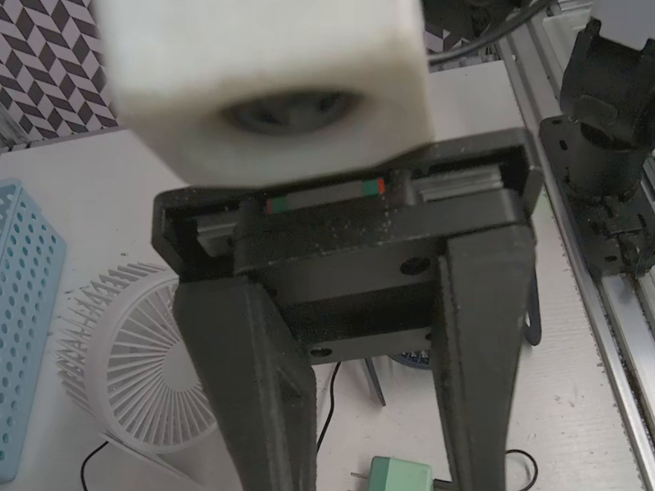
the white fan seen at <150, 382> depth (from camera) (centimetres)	31.5
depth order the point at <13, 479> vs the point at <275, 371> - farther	point at <13, 479>
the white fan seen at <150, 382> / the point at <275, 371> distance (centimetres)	24.4
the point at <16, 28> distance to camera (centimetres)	65.4
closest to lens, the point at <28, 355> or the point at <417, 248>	point at <417, 248>
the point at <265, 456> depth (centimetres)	9.8
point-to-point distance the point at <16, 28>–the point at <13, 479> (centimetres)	53.5
